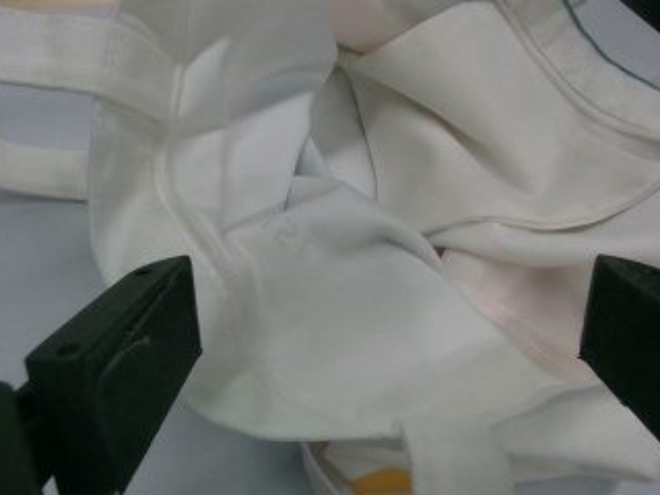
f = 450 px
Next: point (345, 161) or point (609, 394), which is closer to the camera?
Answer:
Point (609, 394)
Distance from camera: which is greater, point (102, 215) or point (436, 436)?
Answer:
Point (102, 215)
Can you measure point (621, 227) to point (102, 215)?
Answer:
Approximately 209 mm
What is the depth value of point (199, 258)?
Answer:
Approximately 137 mm
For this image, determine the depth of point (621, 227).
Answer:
Approximately 197 mm
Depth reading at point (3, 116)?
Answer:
Approximately 222 mm
